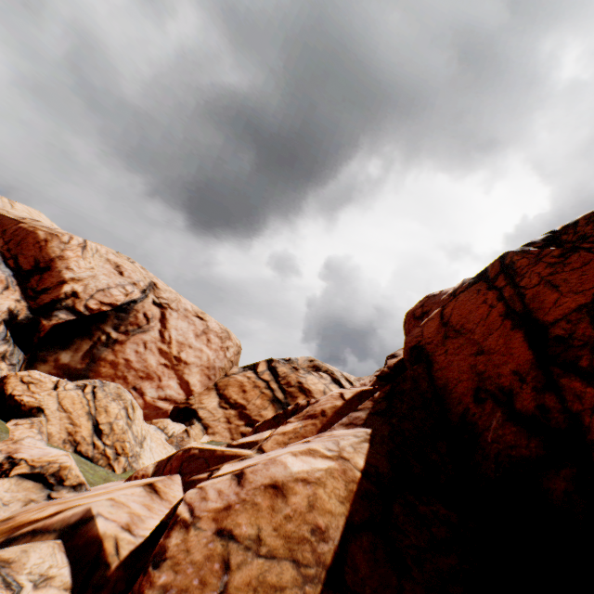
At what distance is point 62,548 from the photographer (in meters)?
7.16

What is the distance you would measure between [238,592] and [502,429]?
28.1 ft

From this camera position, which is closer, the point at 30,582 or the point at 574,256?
the point at 30,582

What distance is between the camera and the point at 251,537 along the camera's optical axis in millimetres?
5625

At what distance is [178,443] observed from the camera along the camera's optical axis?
24594 mm

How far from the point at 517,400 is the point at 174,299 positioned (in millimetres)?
35963

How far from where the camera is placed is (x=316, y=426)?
528 inches

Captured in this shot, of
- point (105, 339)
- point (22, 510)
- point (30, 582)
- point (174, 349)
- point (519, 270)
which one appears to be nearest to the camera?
point (30, 582)

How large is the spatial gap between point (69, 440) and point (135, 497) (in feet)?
34.5

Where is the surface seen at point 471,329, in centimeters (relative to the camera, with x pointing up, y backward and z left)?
(-132, -1225, -718)

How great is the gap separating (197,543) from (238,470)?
6.46 feet

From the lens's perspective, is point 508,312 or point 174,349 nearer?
point 508,312

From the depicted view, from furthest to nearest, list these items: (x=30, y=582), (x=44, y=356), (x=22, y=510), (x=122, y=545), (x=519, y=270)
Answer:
(x=44, y=356) → (x=519, y=270) → (x=22, y=510) → (x=122, y=545) → (x=30, y=582)

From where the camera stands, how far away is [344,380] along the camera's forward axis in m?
41.6

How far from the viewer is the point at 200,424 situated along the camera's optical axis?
29.6 metres

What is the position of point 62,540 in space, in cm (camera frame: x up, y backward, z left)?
(-605, -738, 582)

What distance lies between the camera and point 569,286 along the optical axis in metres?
9.74

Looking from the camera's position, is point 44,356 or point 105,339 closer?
point 44,356

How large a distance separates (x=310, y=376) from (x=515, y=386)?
30.3m

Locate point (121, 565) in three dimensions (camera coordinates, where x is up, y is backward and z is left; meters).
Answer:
(-5.95, -6.57, 3.89)

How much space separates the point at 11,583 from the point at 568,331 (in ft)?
48.2

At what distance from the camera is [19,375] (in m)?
17.6

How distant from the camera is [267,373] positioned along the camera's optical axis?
38375 mm
